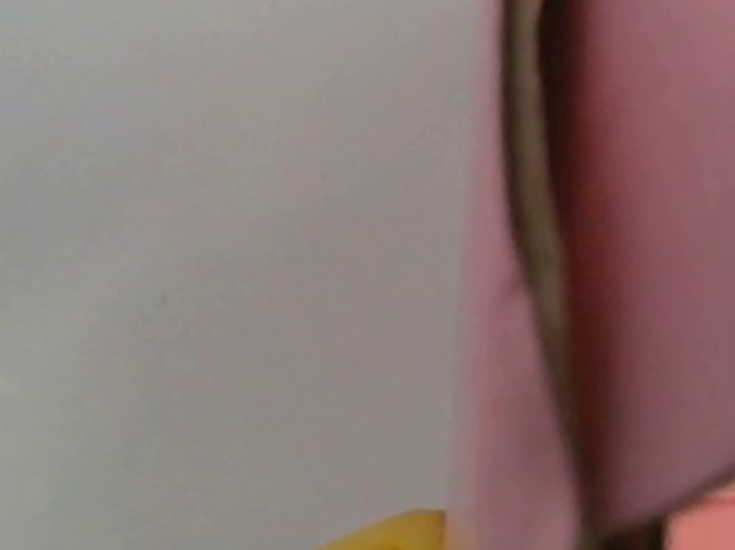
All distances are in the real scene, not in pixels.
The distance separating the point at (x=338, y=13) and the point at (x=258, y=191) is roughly 2.2 inches.
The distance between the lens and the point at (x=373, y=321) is 10.7 inches.
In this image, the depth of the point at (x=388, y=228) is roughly 10.7 inches.
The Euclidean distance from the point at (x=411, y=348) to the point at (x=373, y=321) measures 0.5 inches.
